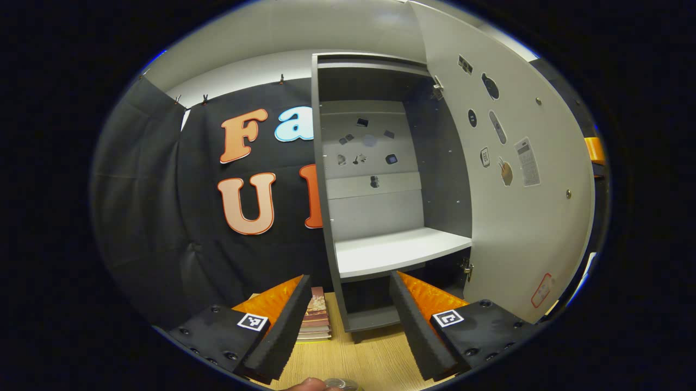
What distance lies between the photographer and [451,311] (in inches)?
2.52

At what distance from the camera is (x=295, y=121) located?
732 mm

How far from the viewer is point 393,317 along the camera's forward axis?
332 millimetres

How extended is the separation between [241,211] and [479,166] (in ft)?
2.923

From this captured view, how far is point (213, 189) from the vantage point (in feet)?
2.177

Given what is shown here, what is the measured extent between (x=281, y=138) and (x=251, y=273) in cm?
77.4

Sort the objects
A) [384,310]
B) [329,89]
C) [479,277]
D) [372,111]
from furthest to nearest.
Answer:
1. [372,111]
2. [329,89]
3. [384,310]
4. [479,277]

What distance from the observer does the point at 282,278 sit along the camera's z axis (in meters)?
0.715

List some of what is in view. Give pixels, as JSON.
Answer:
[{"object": "clear plastic bottle", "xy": [341, 384]}, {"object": "pale wooden tabletop", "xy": [353, 361]}]

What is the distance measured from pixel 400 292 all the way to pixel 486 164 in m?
0.373

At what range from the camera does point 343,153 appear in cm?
60.8

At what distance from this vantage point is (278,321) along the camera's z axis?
0.068m

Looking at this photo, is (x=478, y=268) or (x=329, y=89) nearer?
(x=478, y=268)

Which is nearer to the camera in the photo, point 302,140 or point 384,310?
point 384,310

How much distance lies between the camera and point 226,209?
674 millimetres

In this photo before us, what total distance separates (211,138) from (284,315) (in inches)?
39.25

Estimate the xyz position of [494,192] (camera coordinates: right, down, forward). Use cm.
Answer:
(32.4, -1.2, 28.0)

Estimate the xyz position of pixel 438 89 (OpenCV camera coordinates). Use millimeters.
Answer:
(283, -379, 381)
